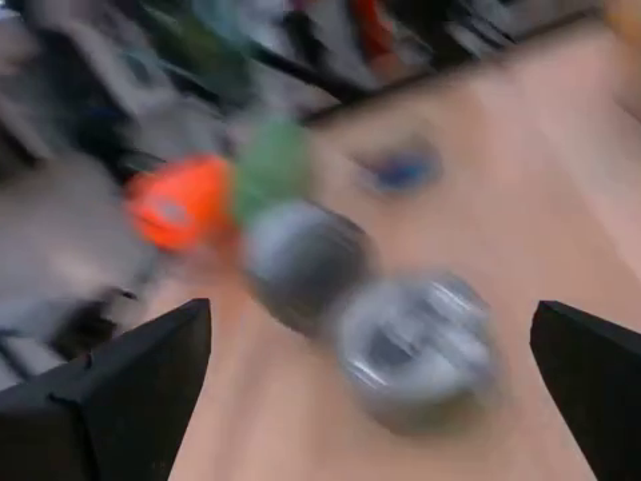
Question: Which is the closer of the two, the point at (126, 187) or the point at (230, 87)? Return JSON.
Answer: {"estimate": "point at (230, 87)"}

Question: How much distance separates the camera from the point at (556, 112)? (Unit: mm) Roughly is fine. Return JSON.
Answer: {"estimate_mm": 403}

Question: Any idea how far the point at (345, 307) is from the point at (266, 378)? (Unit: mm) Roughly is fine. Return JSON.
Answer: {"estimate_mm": 79}

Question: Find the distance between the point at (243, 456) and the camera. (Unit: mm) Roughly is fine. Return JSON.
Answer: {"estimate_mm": 249}

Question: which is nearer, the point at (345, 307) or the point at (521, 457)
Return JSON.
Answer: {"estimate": "point at (521, 457)"}

